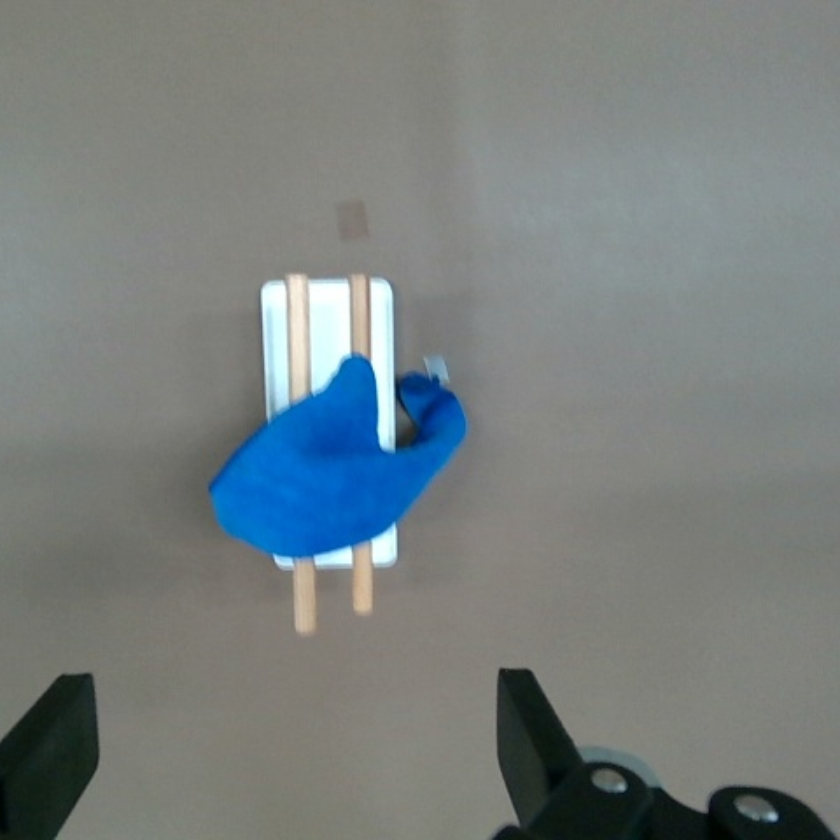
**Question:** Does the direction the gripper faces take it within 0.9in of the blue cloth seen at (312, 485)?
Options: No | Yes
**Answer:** Yes

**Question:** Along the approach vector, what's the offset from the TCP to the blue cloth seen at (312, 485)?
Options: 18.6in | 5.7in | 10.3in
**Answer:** 10.3in

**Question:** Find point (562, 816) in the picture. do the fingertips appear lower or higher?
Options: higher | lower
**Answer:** higher

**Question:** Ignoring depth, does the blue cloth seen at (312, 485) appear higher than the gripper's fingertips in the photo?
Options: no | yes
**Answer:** yes

